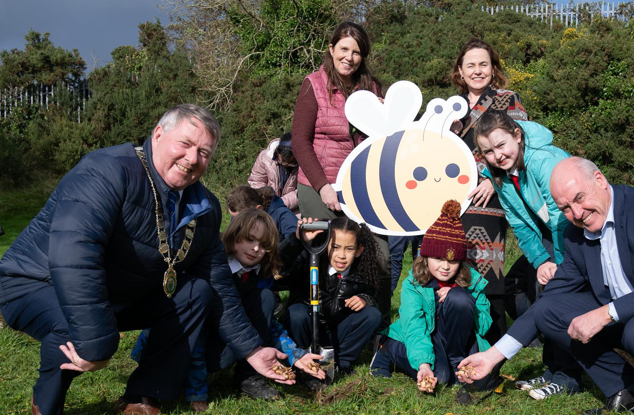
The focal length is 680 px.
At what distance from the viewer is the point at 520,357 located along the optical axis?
5240 mm

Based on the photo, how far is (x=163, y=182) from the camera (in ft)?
11.7

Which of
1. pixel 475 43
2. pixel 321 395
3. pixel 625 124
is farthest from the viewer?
pixel 625 124

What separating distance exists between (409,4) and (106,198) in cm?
2244

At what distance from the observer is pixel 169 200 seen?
3.64m

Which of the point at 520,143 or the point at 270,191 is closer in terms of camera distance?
the point at 520,143

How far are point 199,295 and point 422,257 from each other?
155cm

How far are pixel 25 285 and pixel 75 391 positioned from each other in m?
0.99

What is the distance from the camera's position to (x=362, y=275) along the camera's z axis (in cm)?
501

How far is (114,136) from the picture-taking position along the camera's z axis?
66.4ft

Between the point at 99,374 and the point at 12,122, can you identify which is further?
the point at 12,122

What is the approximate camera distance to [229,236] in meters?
4.70

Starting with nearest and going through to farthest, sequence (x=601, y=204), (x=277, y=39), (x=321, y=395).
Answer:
(x=601, y=204)
(x=321, y=395)
(x=277, y=39)

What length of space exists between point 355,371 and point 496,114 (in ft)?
6.83

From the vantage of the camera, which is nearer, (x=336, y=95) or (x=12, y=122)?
(x=336, y=95)

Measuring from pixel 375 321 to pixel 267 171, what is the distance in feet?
6.20

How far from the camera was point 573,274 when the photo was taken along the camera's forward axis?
152 inches

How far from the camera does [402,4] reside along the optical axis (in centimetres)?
2377

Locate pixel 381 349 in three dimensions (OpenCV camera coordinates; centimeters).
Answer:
(46, 102, 481)

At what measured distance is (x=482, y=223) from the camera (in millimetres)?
4909

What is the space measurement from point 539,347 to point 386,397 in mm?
2010

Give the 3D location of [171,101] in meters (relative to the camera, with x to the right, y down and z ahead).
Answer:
(-4.21, -3.09, 20.55)

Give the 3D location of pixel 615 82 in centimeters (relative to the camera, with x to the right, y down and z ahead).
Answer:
(593, -249, 1295)
